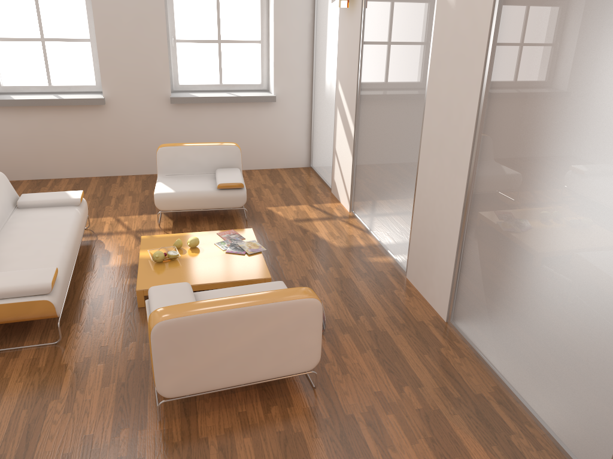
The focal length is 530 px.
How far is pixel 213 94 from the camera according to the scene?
6.84 meters

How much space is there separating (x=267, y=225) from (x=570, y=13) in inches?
139

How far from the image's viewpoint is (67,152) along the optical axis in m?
6.61

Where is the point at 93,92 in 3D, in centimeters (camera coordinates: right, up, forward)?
(-270, 174, 674)

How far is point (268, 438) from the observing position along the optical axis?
2.77 meters

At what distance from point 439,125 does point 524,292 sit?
1.35 meters

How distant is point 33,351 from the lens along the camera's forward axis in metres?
3.41

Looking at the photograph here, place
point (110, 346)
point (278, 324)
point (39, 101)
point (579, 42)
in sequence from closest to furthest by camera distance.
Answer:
point (579, 42) < point (278, 324) < point (110, 346) < point (39, 101)

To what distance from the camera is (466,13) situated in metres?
3.29

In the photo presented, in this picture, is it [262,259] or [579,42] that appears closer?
[579,42]

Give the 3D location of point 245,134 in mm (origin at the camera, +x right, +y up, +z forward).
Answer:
(-816, 1270, 7059)

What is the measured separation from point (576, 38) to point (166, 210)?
155 inches

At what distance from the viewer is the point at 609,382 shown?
94.6 inches

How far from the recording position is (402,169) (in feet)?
14.6

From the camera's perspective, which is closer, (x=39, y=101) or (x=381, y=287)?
(x=381, y=287)

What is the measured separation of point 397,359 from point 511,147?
1482 mm

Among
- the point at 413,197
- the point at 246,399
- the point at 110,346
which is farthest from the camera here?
the point at 413,197

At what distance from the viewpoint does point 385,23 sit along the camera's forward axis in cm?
457

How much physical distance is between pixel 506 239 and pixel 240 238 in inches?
94.9

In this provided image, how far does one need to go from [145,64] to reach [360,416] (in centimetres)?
516

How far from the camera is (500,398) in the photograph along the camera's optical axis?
122 inches

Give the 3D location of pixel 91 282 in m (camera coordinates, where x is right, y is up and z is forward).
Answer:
(-1.72, -0.42, 4.26)
